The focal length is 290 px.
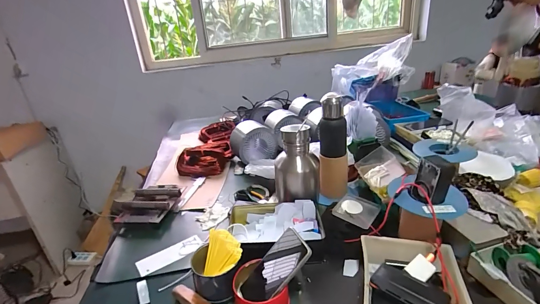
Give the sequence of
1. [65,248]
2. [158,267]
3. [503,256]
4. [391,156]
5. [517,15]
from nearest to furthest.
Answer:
[503,256] → [158,267] → [391,156] → [517,15] → [65,248]

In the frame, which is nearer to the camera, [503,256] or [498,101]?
[503,256]

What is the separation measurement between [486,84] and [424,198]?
6.589 ft

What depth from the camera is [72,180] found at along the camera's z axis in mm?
2047

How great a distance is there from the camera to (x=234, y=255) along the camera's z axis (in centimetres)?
57.5

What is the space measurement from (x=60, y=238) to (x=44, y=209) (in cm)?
21.9

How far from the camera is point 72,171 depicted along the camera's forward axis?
204.9 cm

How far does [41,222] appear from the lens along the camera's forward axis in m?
1.685

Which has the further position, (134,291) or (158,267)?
(158,267)

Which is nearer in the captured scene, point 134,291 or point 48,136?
point 134,291

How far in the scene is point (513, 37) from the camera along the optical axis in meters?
1.399

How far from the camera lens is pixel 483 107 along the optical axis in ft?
3.588

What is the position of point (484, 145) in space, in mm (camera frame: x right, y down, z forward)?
(761, -23, 1038)

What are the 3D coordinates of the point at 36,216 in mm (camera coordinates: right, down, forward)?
(-1322, 365, 1654)

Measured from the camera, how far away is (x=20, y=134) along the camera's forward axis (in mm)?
1821

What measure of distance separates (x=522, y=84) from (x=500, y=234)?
110.4 cm

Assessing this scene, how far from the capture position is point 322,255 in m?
0.672

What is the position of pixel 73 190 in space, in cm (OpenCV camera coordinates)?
(-138.1, 27.0, 205.1)

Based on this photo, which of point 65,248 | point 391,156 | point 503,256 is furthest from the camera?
point 65,248

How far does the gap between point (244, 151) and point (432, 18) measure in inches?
80.55

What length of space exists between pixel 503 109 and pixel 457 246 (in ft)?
2.580

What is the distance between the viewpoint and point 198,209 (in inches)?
34.13

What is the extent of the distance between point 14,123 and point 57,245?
0.817 metres
